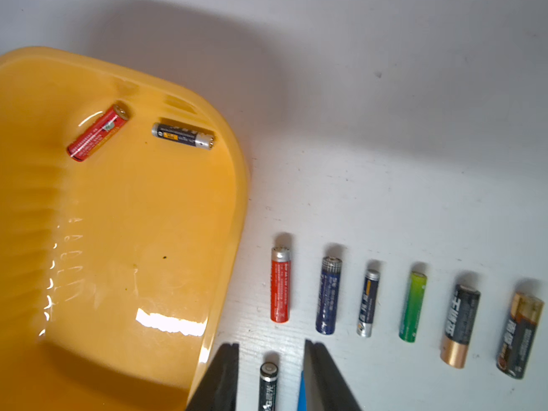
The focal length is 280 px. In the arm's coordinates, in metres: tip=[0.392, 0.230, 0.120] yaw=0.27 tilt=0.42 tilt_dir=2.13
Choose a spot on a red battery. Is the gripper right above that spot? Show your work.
Red battery: at (112, 120)
Going straight down, the gripper lands at: (286, 269)
Gap right in the image ≈ -0.121 m
Gap up in the image ≈ 0.093 m
Image right, in the arm's axes = (cos(yaw), sin(yaw)) = (cos(0.27), sin(0.27)) = (0.964, 0.267)
Image up, in the arm's axes = (-sin(yaw), cos(yaw)) = (-0.267, 0.964)
Move = gap right · image right + gap up · image up = -0.121 · (0.964, 0.267) + 0.093 · (-0.267, 0.964) = (-0.141, 0.057) m
New position = tip + move = (0.392, 0.230) + (-0.141, 0.057) = (0.251, 0.287) m
Distance to move = √((-0.141)² + 0.057²) = 0.152 m
Lined up (within 0.02 m)? 0.152 ≥ 0.02, so no
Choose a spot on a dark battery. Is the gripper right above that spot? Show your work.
Dark battery: at (525, 306)
Going straight down, the gripper lands at: (286, 269)
Gap right in the image ≈ 0.148 m
Gap up in the image ≈ -0.016 m
Image right, in the arm's axes = (cos(yaw), sin(yaw)) = (cos(0.27), sin(0.27)) = (0.964, 0.267)
Image up, in the arm's axes = (-sin(yaw), cos(yaw)) = (-0.267, 0.964)
Move = gap right · image right + gap up · image up = 0.148 · (0.964, 0.267) + (-0.016) · (-0.267, 0.964) = (0.147, 0.024) m
New position = tip + move = (0.392, 0.230) + (0.147, 0.024) = (0.539, 0.254) m
Distance to move = √(0.147² + 0.024²) = 0.149 m
Lined up (within 0.02 m)? 0.149 ≥ 0.02, so no
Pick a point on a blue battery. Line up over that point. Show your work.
Blue battery: at (333, 264)
Going straight down, the gripper lands at: (286, 269)
Gap right in the image ≈ 0.030 m
Gap up in the image ≈ 0.004 m
Image right, in the arm's axes = (cos(yaw), sin(yaw)) = (cos(0.27), sin(0.27)) = (0.964, 0.267)
Image up, in the arm's axes = (-sin(yaw), cos(yaw)) = (-0.267, 0.964)
Move = gap right · image right + gap up · image up = 0.030 · (0.964, 0.267) + 0.004 · (-0.267, 0.964) = (0.028, 0.012) m
New position = tip + move = (0.392, 0.230) + (0.028, 0.012) = (0.420, 0.242) m
Distance to move = √(0.028² + 0.012²) = 0.030 m
Lined up already (within 0.02 m)? 0.030 ≥ 0.02, so no
